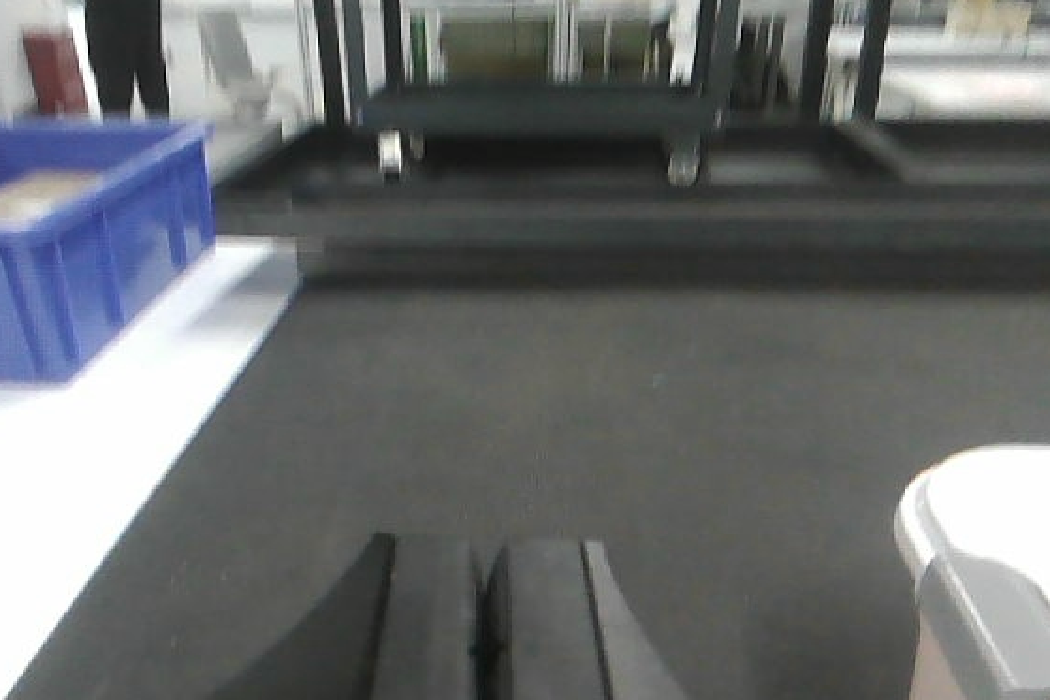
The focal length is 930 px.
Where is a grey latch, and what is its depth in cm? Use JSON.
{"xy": [1011, 655], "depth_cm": 27.4}
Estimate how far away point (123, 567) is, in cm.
57.7
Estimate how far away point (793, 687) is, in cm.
47.4
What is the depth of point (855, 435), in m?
0.693
